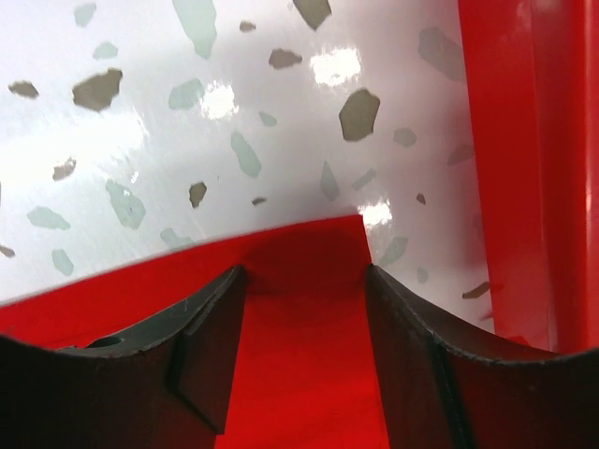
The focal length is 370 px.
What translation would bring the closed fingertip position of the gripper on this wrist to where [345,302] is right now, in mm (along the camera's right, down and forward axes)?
(18, 13, 10)

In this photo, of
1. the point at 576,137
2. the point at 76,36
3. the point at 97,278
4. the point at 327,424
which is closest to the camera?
the point at 576,137

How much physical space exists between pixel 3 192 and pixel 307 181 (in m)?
0.112

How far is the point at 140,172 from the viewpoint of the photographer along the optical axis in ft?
0.444

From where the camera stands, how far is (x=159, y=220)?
0.466 feet

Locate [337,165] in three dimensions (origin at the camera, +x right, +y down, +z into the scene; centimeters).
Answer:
(1.2, -2.5, 14.1)

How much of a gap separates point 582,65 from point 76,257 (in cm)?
16.5

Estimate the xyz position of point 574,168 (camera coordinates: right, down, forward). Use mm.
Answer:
(50, -11, 68)

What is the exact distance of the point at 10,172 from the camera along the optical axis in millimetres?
131

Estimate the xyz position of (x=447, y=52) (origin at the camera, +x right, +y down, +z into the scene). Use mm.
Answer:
(50, -64, 131)

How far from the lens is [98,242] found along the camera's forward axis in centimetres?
14.3

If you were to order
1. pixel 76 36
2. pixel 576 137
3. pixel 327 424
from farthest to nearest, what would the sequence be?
1. pixel 327 424
2. pixel 76 36
3. pixel 576 137

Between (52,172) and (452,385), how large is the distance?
0.145 meters

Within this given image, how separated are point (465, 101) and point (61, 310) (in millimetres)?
181

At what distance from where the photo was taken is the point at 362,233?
0.497 feet

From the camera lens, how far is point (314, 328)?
162mm

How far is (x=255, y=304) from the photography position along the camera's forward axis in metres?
0.157

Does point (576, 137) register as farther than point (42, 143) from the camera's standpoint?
No

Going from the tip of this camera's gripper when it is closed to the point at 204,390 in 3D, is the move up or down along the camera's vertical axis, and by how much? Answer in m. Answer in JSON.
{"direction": "down", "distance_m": 0.022}

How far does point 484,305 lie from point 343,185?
89mm

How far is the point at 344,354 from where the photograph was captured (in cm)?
16.8

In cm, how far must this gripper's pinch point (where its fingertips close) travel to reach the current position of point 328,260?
1.2

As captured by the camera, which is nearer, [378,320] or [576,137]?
[576,137]

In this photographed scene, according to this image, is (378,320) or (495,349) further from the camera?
(378,320)

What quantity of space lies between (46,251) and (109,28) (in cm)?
8.6

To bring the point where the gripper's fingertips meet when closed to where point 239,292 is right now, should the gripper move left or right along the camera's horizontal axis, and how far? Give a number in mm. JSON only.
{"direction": "left", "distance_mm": 23}

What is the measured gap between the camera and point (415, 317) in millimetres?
91
